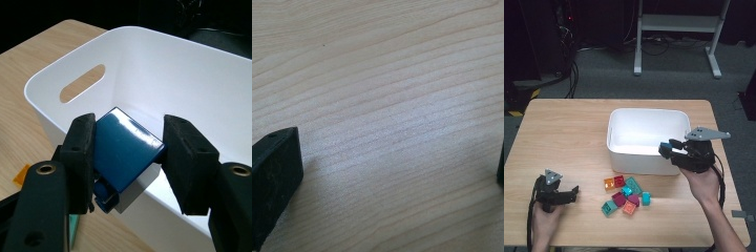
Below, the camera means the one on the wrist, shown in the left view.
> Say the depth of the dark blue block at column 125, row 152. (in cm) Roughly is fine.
9 cm
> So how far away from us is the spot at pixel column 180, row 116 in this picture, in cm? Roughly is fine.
34 cm
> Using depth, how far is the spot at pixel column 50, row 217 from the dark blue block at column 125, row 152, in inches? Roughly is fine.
2 in
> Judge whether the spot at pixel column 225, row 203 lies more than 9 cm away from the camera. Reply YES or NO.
NO
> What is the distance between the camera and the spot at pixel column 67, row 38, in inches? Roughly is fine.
24 in
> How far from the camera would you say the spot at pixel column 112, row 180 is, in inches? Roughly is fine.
4 in
